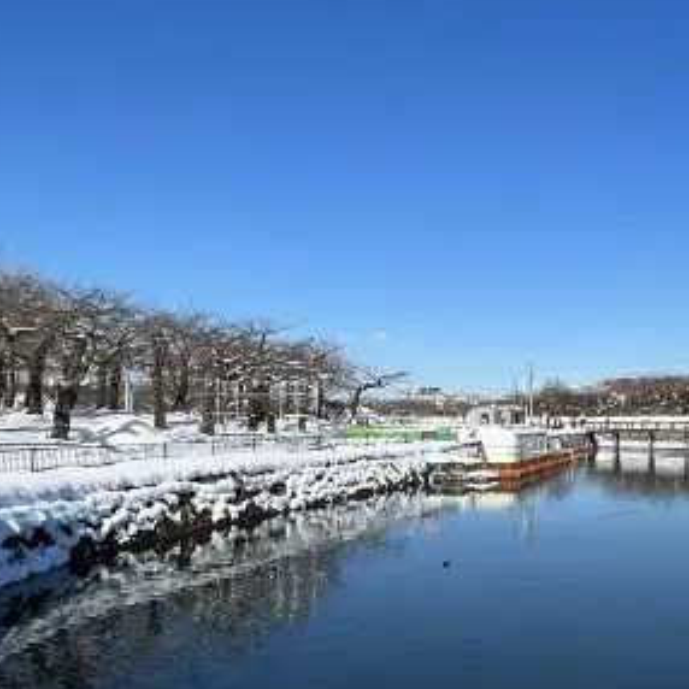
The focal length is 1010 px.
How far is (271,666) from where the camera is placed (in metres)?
12.8

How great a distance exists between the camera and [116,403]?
65.6 metres

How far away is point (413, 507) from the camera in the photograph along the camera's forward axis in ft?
112

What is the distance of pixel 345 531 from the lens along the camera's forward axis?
26.5 meters

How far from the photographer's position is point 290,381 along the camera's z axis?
69.6 meters

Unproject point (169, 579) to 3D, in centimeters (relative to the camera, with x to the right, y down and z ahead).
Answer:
(-316, 439, 1931)

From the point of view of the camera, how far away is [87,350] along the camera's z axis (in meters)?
51.1

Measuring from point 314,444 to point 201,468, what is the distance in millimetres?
16904

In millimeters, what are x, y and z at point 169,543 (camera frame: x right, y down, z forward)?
(-3879, 4567, 23743)

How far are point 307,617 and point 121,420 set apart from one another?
3199cm

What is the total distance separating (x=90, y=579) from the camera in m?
19.2

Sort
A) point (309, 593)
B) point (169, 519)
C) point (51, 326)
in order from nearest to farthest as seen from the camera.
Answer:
point (309, 593) < point (169, 519) < point (51, 326)

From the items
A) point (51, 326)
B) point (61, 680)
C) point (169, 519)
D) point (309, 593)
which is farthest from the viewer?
point (51, 326)

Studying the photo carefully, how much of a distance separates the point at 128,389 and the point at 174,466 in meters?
45.2

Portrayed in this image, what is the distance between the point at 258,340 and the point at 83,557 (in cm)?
4372

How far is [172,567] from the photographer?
814 inches

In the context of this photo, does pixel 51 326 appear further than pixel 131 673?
Yes

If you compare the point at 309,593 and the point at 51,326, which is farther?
the point at 51,326

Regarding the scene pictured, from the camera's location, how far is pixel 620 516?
29.9 metres

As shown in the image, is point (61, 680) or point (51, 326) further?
point (51, 326)

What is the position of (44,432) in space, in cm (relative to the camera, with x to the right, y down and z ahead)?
(-1140, 348, 4126)

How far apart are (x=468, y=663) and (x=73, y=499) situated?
11433 millimetres

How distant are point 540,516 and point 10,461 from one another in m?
14.9
